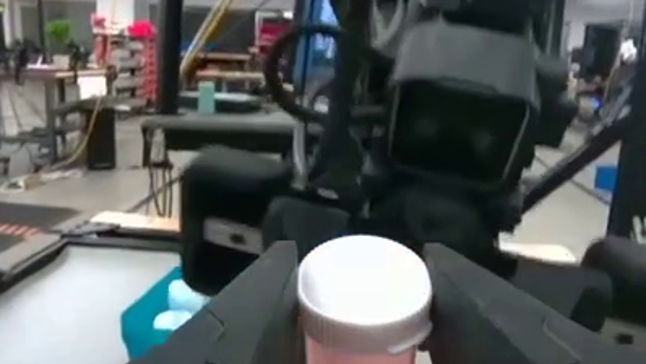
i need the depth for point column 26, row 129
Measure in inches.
About 173.3 inches.
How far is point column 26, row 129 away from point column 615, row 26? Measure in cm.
About 494.5 centimetres.
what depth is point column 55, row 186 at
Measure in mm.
About 3828 millimetres.
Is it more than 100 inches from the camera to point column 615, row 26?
Yes.
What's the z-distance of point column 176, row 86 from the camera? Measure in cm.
About 102.8 centimetres.
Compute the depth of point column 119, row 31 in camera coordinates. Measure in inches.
About 188.6 inches.
